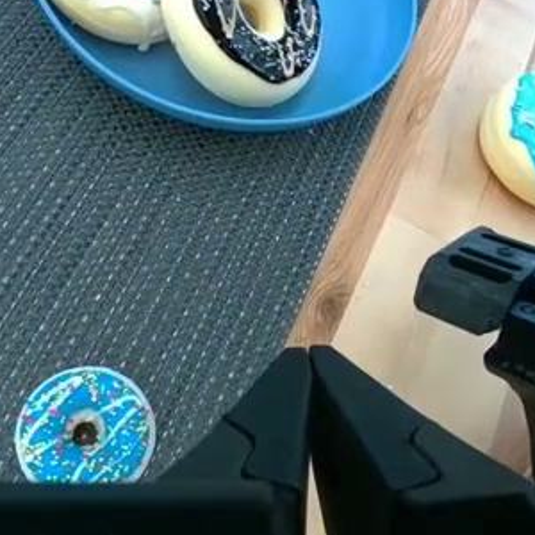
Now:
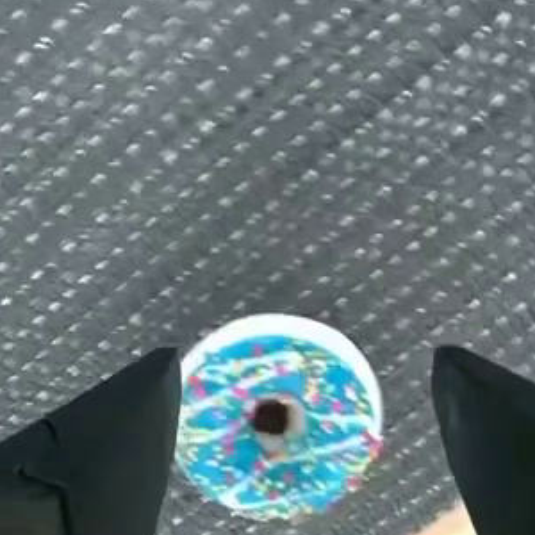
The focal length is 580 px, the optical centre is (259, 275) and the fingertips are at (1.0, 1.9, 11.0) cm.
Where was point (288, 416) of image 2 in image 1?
[95, 428]
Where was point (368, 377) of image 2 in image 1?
[120, 376]
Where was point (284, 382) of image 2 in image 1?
[77, 395]
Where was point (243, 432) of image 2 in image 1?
[68, 442]
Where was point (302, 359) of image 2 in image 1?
[81, 377]
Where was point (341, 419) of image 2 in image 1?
[117, 402]
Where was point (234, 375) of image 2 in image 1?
[46, 402]
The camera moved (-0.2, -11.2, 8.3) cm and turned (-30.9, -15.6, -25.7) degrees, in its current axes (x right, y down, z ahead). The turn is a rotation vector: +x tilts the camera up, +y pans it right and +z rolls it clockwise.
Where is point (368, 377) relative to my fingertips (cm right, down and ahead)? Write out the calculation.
Same point in image 1: (120, 376)
Lens distortion: small
Corrected for the turn = (120, 376) rotated by (30.9, 15.6, 25.7) degrees = (317, 24)
Shift in y = 24 − 377 = -353 px
Pixels from centre = 24 − 275 = -251 px
Depth = (focal length × move down − pixels from centre × move ahead) ÷ shift = (580 × (-11.2) − (-251) × 8.3) ÷ (-353) = (-6496 − (-2083.3)) ÷ (-353) = -4412.7 ÷ (-353) = 12.5 cm
Right of the camera = (x − centre x) × depth ÷ focal length = (368 − 259) × 12.5 ÷ 580 = 2.3 cm
Down from the camera = (y − centre y) × depth ÷ focal length = (377 − 275) × 12.5 ÷ 580 = 2.2 cm
Offset = (right, down, depth) − fingertips = (2.3, 2.2, 12.5) − (1.0, 1.9, 11.0) = (1.3, 0.3, 1.5) cm
Between the fingers? maybe
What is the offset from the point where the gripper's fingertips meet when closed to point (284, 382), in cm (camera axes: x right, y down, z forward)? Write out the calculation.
Same point in image 1: (77, 395)
Lens distortion: small
Corrected for the turn = (77, 395) rotated by (30.9, 15.6, 25.7) degrees = (271, 25)
Shift in y = 25 − 382 = -357 px
Pixels from centre = 25 − 275 = -250 px
Depth = (focal length × move down − pixels from centre × move ahead) ÷ shift = (580 × (-11.2) − (-250) × 8.3) ÷ (-357) = (-6496 − (-2075)) ÷ (-357) = -4421 ÷ (-357) = 12.4 cm
Right of the camera = (x − centre x) × depth ÷ focal length = (284 − 259) × 12.4 ÷ 580 = 0.5 cm
Down from the camera = (y − centre y) × depth ÷ focal length = (382 − 275) × 12.4 ÷ 580 = 2.3 cm
Offset = (right, down, depth) − fingertips = (0.5, 2.3, 12.4) − (1.0, 1.9, 11.0) = (-0.5, 0.4, 1.4) cm
Between the fingers? maybe
